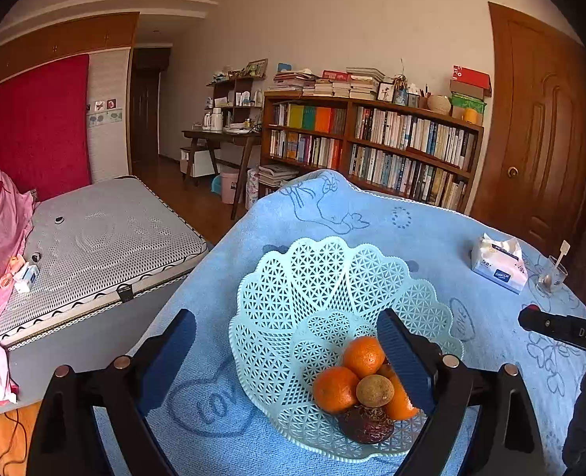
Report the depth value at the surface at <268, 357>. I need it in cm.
18.0 cm

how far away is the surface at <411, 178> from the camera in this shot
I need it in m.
1.279 m

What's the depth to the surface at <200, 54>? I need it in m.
2.666 m

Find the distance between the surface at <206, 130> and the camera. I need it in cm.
226.6 cm

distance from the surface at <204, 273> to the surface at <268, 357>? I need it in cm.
11.9 cm

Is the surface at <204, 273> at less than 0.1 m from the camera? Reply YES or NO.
NO

